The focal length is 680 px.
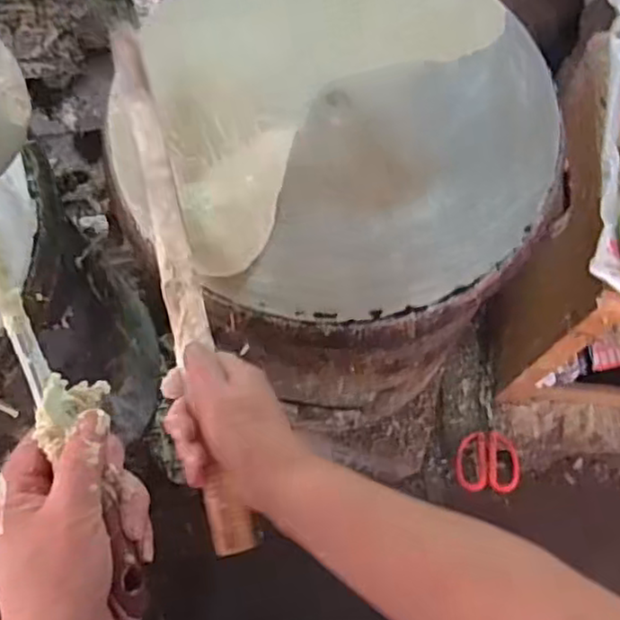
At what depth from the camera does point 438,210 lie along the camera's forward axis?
549mm

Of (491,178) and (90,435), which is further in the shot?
(491,178)

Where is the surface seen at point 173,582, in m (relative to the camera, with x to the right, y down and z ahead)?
(-0.231, 0.462, 1.158)

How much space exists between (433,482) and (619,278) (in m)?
0.709

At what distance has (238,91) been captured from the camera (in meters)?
0.574

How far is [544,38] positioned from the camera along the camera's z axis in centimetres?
118.2

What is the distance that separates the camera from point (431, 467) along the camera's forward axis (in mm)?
1311

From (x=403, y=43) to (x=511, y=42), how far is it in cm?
9.7

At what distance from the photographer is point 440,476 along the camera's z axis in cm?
130.3

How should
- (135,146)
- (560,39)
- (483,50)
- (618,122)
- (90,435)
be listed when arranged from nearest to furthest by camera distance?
1. (90,435)
2. (135,146)
3. (483,50)
4. (618,122)
5. (560,39)

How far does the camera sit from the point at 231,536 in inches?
17.36

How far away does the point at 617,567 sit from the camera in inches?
50.57

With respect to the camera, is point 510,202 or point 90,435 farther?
point 510,202

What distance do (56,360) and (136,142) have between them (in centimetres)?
23.2

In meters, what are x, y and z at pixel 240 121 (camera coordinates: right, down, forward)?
(-0.058, -0.157, 0.566)

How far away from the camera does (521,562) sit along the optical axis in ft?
1.202

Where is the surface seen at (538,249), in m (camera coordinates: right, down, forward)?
(0.325, -0.086, 0.963)

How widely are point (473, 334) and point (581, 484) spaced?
389mm

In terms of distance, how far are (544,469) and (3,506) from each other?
3.793 feet

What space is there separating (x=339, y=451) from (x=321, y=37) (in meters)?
0.651

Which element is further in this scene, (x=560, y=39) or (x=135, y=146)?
(x=560, y=39)

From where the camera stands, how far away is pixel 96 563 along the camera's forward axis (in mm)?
334

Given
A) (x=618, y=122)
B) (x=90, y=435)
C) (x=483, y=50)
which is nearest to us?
(x=90, y=435)
